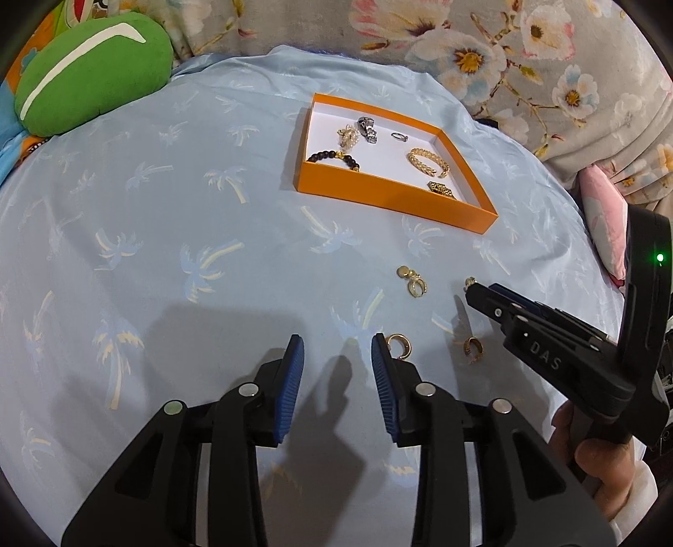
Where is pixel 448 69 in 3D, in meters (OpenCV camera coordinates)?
(0.235, -0.427, 0.379)

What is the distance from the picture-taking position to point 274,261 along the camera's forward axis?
165mm

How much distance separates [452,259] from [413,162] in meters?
0.15

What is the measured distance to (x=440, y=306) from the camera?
180 millimetres

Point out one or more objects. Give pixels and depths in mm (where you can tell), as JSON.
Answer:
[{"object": "orange tray", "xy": [391, 195], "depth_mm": 213}, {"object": "green cushion", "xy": [88, 72]}, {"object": "pink pillow", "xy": [602, 215]}, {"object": "gold hoop", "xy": [399, 345]}]

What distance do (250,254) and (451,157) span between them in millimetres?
308

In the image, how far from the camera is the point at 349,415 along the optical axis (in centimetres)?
12.2

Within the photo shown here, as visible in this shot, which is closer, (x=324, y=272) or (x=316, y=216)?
(x=324, y=272)

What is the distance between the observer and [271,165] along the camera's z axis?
0.22 meters

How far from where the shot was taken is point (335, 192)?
8.27 inches

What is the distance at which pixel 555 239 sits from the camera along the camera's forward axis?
337 mm

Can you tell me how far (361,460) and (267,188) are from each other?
20.7cm

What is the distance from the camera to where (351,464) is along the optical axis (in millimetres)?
106

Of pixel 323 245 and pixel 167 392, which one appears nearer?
pixel 167 392

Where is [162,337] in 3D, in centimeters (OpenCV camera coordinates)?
(-9.6, 3.5, 11.7)

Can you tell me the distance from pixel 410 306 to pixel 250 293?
106 millimetres

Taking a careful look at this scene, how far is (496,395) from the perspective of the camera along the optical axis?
0.483 feet

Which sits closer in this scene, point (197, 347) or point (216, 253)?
point (197, 347)
